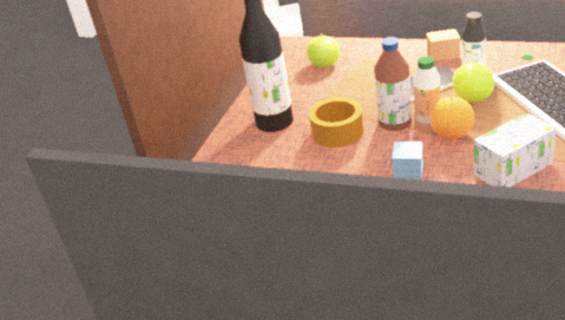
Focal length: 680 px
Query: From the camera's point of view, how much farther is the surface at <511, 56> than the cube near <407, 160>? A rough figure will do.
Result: 32 centimeters
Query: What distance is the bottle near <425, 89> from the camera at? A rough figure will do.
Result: 123 centimeters
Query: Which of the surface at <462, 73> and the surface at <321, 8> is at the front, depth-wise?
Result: The surface at <462, 73>
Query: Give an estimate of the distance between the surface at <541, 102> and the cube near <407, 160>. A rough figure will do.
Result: 33 centimeters
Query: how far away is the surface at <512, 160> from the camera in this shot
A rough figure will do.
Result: 106 centimeters
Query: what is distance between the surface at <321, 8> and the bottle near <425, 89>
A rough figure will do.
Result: 65 centimeters
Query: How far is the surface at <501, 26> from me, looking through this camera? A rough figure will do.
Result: 166 centimeters
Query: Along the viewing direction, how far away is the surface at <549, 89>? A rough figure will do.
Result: 128 centimeters
